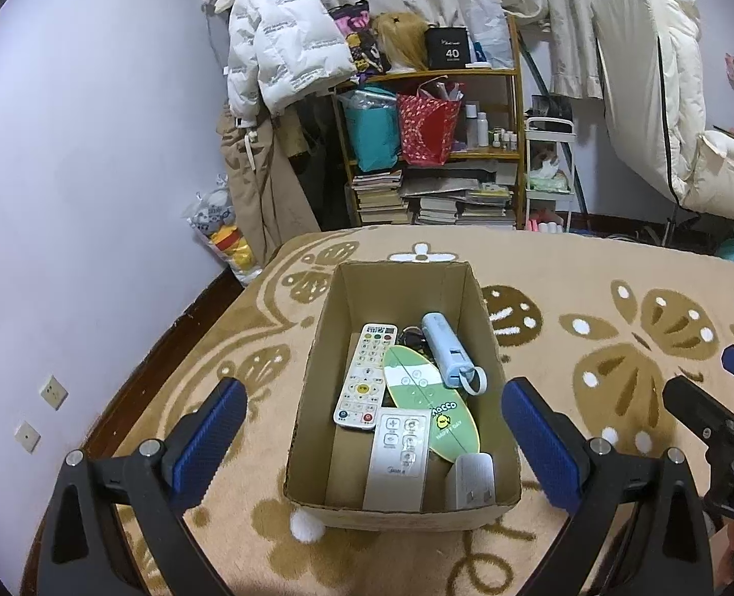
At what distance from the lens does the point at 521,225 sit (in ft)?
3.709

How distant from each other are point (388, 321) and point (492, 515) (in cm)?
25.7

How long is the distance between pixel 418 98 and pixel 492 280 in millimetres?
750

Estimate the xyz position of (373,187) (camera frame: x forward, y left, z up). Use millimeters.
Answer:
(1170, -22, 431)

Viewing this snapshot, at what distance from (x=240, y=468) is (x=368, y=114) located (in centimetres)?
105.9

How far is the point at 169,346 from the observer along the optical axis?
1.076 m

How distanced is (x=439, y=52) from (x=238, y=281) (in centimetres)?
129.3

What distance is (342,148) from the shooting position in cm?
111.6

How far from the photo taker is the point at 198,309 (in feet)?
3.972

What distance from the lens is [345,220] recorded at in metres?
1.328

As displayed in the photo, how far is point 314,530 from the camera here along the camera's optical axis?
22.1 cm

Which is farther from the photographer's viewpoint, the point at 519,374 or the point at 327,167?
the point at 327,167

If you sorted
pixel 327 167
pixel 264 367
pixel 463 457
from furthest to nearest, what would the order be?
pixel 327 167 → pixel 264 367 → pixel 463 457

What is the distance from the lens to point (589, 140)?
3.340ft

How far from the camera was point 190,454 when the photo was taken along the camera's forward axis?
6.5cm

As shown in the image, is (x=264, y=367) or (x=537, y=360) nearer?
(x=537, y=360)

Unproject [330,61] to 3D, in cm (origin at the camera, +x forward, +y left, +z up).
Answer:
(68.6, 10.5, 65.5)

